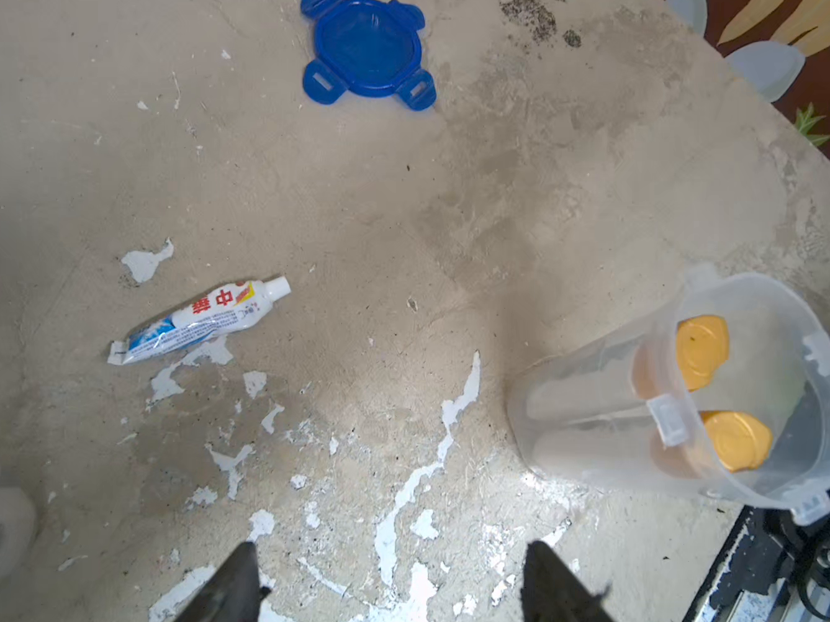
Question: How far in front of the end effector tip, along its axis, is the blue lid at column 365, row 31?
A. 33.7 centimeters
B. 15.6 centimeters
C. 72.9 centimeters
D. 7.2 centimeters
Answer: A. 33.7 centimeters

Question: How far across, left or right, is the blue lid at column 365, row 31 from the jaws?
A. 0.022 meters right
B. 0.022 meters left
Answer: B. 0.022 meters left

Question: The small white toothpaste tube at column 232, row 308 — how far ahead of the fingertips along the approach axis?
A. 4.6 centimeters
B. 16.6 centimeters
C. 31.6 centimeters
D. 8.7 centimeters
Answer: B. 16.6 centimeters

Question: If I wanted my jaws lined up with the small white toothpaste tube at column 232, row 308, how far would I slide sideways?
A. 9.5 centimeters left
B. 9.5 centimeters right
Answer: A. 9.5 centimeters left

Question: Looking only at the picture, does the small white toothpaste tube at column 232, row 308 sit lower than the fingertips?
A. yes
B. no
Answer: B. no

